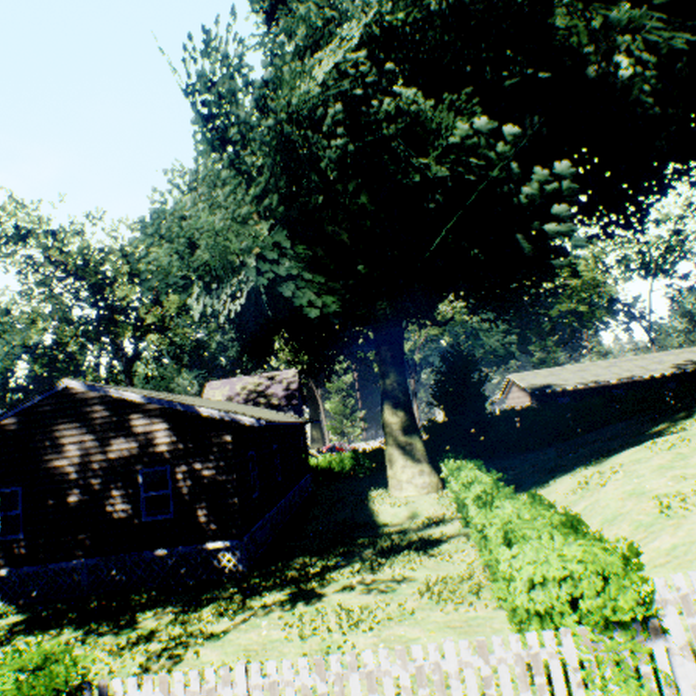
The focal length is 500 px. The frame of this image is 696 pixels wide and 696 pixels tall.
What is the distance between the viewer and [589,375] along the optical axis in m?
51.0

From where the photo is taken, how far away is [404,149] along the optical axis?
14.8m

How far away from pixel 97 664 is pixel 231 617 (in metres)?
2.87

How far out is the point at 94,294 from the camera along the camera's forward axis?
40731mm

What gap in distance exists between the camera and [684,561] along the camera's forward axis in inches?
387

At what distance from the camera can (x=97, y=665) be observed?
10.1 meters

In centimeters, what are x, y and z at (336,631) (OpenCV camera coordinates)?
(-28, 568, 1040)

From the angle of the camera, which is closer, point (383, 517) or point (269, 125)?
point (269, 125)

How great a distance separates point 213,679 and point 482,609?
252 inches

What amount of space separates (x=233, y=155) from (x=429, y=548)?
14352mm

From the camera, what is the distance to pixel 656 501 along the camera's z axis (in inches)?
501

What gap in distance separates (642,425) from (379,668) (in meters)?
24.2

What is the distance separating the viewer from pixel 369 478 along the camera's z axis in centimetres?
3677

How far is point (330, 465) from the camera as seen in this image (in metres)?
40.4

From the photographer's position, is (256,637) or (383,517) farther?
(383,517)

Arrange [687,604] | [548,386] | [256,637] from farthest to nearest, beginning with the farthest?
[548,386] > [256,637] > [687,604]

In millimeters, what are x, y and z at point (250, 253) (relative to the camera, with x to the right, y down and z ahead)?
(-4199, -4060, 20753)

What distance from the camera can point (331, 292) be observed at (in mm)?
21618

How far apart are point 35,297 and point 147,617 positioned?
31335 millimetres

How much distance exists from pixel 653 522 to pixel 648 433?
12.3 meters

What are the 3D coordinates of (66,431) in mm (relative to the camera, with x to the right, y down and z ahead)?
(-9368, 2725, 16064)

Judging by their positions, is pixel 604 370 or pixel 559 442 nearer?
pixel 559 442

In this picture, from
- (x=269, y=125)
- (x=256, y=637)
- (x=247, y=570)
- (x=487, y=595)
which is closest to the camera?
(x=256, y=637)
